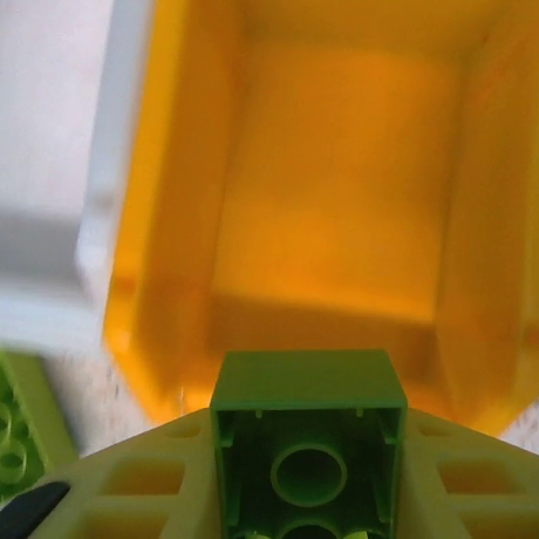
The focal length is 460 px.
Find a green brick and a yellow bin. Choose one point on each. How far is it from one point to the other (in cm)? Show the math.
Green brick: at (307, 422), depth ≈ 7.6 cm
Yellow bin: at (346, 152), depth ≈ 20.2 cm
Gap across the image ≈ 7.7 cm
Depth gap = 20.2 - 7.6 = 12.6 cm
Total distance = sqrt(gap across the image^2 + depth gap^2) = sqrt(7.7^2 + 12.6^2) = 14.8 cm
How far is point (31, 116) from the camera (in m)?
0.208
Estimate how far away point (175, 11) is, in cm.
12.8
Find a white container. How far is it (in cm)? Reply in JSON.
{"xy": [26, 170], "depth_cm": 20.8}
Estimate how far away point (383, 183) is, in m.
0.202
